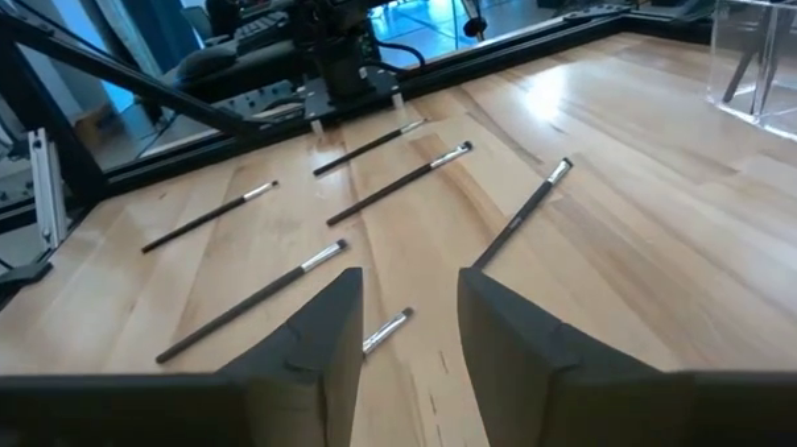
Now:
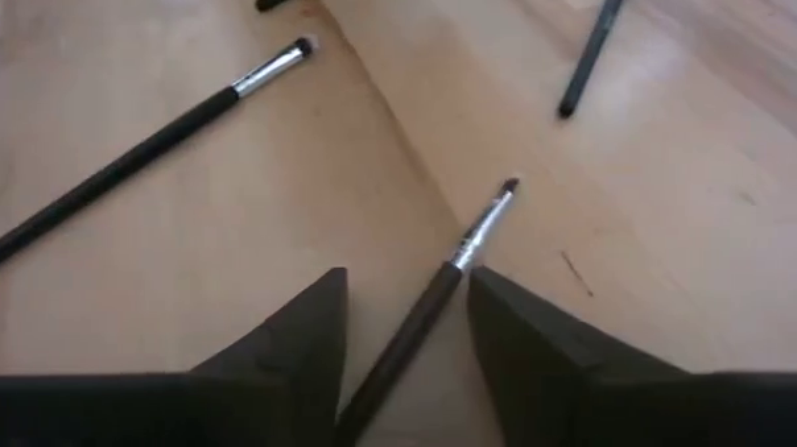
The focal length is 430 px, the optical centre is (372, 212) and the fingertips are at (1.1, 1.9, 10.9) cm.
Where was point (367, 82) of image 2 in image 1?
[371, 261]
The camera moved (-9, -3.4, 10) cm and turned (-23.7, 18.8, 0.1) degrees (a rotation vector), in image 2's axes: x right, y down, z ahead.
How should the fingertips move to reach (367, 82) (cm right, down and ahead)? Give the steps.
Match in image 1: (371, 261)
Lens distortion: small
Without the rotation = (371, 261) rotated by (23.7, -18.8, -0.1) degrees = (219, 75)
Shift in x = 219 − 367 = -148 px
Pixels from centre = 219 − 372 = -153 px
Depth = (focal length × move right − pixels from centre × move ahead) ÷ shift = (430 × (-9) − (-153) × 10) ÷ (-148) = (-3870 − (-1530)) ÷ (-148) = -2340 ÷ (-148) = 15.8 cm
Right of the camera = (x − centre x) × depth ÷ focal length = (367 − 372) × 15.8 ÷ 430 = -0.2 cm
Down from the camera = (y − centre y) × depth ÷ focal length = (82 − 212) × 15.8 ÷ 430 = -4.8 cm
From the fingertips = (right, down, depth) − fingertips = (-0.2, -4.8, 15.8) − (1.1, 1.9, 10.9) = (-1.3, -6.7, 4.9) cm
Would closing now pinch that exact spot? no
